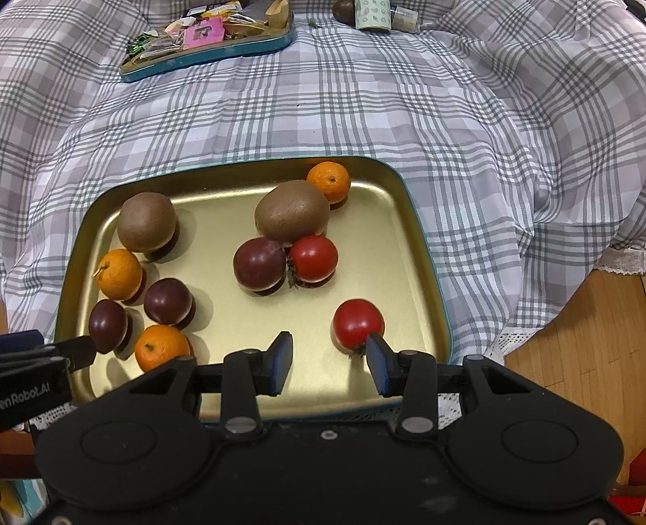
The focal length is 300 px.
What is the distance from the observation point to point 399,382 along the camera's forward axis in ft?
0.307

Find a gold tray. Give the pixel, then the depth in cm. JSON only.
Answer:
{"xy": [420, 258], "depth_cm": 22.7}

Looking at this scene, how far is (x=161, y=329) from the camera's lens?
0.184 m

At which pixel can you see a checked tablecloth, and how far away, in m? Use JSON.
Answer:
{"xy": [444, 120], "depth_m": 0.308}

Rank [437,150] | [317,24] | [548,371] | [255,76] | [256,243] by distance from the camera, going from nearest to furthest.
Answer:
[256,243], [437,150], [255,76], [317,24], [548,371]

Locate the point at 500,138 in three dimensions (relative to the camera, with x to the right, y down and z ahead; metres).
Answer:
(0.207, -0.156, 0.303)

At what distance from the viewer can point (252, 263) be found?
0.209m

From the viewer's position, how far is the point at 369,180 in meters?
0.276

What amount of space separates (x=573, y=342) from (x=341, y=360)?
1.027 metres

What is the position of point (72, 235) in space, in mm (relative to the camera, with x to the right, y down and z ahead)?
(-281, -33, 236)

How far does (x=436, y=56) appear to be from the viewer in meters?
0.383

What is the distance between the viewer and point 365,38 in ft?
1.310

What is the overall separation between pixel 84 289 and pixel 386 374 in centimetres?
28.1

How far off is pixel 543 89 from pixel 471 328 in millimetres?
330

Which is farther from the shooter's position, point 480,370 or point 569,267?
point 569,267

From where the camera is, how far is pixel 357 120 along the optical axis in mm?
299

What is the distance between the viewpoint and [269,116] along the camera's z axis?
29.7 centimetres

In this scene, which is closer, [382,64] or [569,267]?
[569,267]

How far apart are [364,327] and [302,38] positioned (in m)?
0.441
